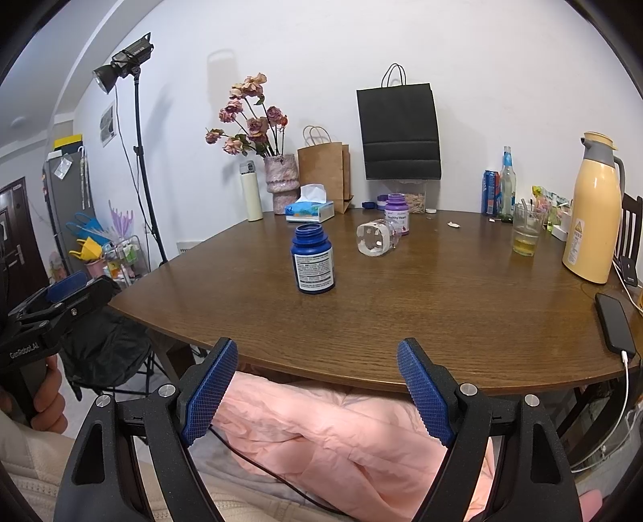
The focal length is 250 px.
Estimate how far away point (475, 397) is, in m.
0.06
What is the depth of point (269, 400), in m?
0.25
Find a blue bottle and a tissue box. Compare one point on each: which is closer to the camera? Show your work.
Blue bottle: at (311, 251), depth ≈ 35.2 cm
Tissue box: at (304, 211), depth ≈ 76.0 cm
Compare the depths: 35.2 < 76.0
Closer to the camera: blue bottle
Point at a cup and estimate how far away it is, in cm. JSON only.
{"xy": [521, 240], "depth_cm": 41.2}
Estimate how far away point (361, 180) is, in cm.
88.9
